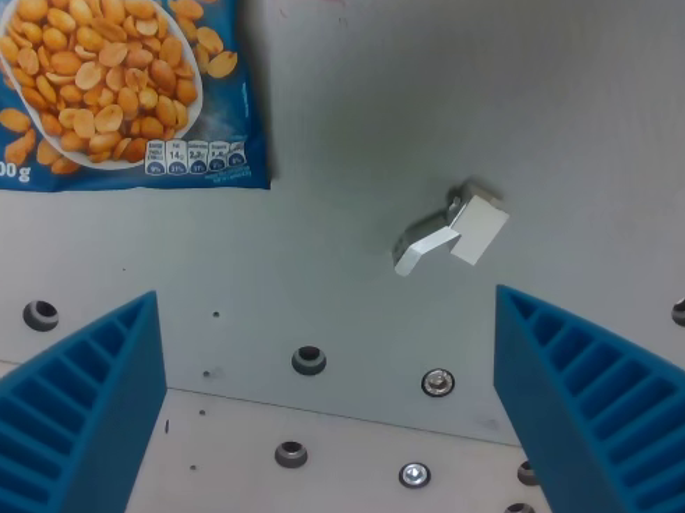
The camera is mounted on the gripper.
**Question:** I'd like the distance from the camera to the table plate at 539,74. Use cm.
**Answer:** I'd say 39.9 centimeters.

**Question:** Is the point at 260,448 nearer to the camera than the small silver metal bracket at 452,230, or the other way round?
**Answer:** The small silver metal bracket at 452,230 is in front.

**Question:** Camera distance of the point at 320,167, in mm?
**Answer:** That's 414 millimeters.

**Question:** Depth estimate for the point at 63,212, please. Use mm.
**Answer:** The depth is 419 millimeters.

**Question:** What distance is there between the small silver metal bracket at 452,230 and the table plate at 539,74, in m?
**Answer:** Best guess: 0.082 meters.

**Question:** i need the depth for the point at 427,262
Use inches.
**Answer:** Approximately 17.2 inches.

